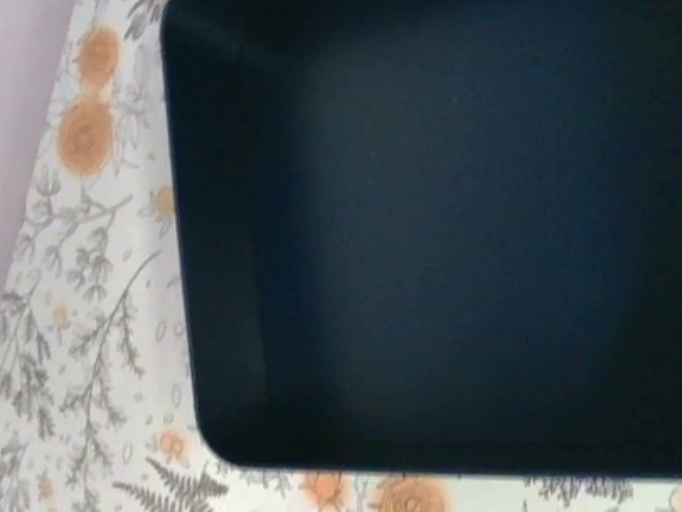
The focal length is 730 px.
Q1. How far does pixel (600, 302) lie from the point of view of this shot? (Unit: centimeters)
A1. Roughly 26.6 centimetres.

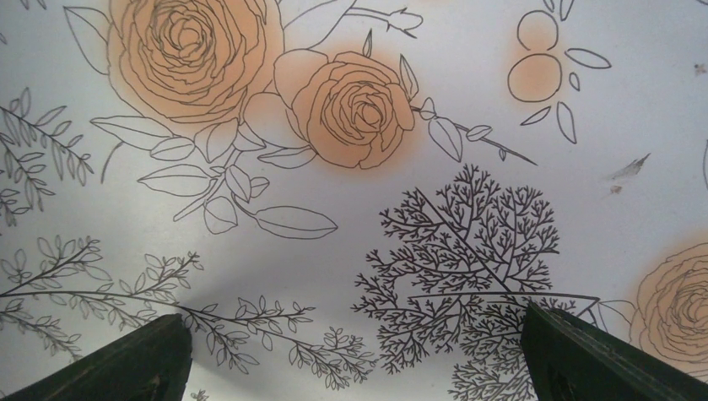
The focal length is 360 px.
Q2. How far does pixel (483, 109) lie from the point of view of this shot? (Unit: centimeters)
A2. Roughly 8.5 centimetres.

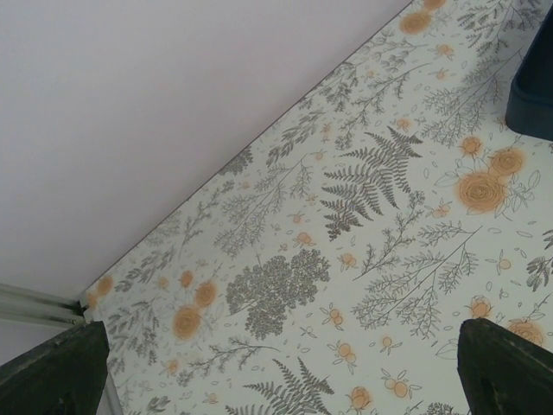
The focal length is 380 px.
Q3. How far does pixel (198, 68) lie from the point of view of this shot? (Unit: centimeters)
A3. Roughly 42.8 centimetres.

